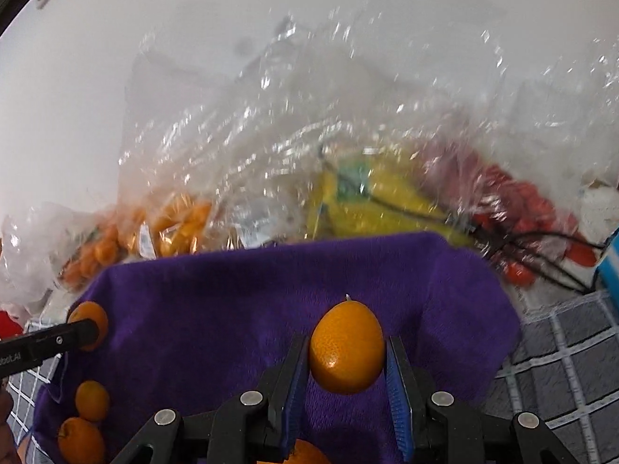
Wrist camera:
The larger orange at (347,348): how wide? 1.1 inches.
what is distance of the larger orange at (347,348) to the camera 4.1 inches.
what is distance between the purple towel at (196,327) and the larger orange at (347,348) 6.1 inches.
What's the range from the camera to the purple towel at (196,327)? 8.0 inches.
